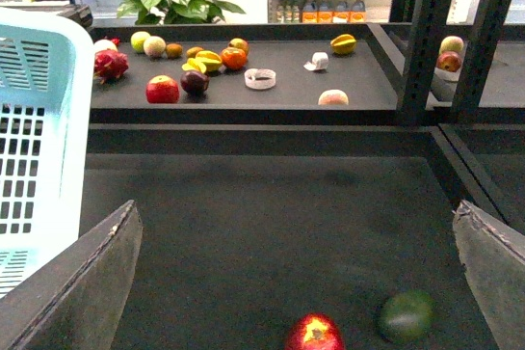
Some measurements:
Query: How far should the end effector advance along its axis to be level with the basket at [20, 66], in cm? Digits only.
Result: 31.9
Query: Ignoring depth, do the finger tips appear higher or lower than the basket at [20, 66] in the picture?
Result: lower
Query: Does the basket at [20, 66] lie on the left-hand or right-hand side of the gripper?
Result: left
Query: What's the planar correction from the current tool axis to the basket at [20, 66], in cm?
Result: left 27.1, down 8.5
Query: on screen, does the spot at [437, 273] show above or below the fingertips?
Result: below
